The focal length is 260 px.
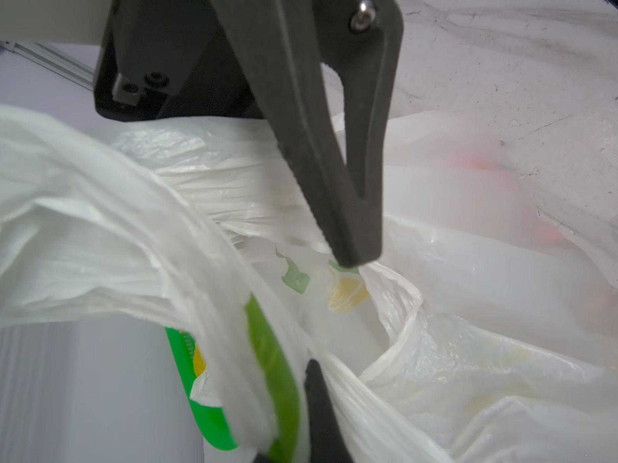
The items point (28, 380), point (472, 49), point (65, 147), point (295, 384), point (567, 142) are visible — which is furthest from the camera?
point (28, 380)

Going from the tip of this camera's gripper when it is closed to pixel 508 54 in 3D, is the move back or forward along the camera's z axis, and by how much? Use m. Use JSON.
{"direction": "forward", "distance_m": 0.205}

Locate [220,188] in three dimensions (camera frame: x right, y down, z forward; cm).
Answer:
(-3.0, -1.4, 9.0)

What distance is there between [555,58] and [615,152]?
11.1cm

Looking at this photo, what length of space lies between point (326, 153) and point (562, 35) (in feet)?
1.250

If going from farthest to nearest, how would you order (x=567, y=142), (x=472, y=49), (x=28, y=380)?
(x=28, y=380), (x=472, y=49), (x=567, y=142)

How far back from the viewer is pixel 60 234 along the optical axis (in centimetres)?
6.0

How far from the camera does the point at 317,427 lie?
0.214 feet

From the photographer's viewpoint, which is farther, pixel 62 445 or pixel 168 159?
pixel 62 445

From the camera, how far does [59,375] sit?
1.237 feet

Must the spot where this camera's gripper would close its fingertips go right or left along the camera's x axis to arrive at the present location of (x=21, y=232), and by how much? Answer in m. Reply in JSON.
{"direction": "left", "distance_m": 0.062}

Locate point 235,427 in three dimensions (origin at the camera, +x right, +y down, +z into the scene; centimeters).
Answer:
(-1.8, 4.6, 6.6)

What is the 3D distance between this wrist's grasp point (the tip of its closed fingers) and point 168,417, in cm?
50.8

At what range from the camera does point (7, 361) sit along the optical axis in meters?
0.344

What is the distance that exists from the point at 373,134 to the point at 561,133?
30.0 centimetres

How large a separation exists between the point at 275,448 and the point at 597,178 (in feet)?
1.098

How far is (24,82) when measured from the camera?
0.481m

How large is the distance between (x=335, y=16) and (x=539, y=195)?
0.290m

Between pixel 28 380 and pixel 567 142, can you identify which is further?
pixel 28 380

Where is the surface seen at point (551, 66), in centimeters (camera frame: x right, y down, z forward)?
(25.4, -16.1, 27.4)

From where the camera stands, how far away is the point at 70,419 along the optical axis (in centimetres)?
36.9

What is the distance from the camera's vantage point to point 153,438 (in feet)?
1.415

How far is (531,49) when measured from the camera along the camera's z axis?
287 millimetres

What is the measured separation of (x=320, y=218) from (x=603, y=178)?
31.6 cm

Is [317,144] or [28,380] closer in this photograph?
[317,144]

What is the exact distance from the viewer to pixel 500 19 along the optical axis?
31.2 cm

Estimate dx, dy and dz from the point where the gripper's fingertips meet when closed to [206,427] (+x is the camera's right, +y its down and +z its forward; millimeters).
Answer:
(-128, 184, 239)
